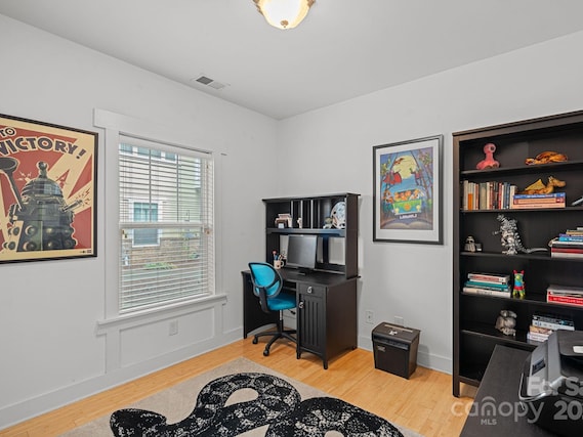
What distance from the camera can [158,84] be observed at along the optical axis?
2.93 metres

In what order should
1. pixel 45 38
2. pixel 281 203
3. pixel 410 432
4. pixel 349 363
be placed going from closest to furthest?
1. pixel 410 432
2. pixel 45 38
3. pixel 349 363
4. pixel 281 203

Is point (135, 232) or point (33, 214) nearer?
point (33, 214)

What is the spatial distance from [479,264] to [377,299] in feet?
3.40

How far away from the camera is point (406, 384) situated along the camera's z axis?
2.52m

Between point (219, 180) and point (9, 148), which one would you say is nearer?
point (9, 148)

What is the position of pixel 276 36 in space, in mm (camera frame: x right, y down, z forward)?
(-107, -1318, 2261)

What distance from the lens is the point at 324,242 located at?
3542mm

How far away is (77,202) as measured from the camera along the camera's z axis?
244 centimetres

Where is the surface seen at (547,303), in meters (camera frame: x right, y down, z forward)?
(1.68, 0.56, 1.98)

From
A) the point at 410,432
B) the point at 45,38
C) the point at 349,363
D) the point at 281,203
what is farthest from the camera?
the point at 281,203

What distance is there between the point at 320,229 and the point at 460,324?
1.57m

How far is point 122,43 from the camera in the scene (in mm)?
2426

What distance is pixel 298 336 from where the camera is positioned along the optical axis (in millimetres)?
3043

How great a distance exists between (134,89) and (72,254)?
4.81 ft

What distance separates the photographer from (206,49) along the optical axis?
8.10 feet

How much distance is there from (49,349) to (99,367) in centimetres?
40

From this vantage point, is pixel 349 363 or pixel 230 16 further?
pixel 349 363

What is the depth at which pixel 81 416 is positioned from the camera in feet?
7.32

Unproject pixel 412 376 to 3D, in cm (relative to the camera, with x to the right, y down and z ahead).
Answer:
(105, 137, 265)

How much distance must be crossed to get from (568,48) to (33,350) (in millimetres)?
4344

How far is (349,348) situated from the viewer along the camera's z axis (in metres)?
3.21

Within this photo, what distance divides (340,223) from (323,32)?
1755 millimetres
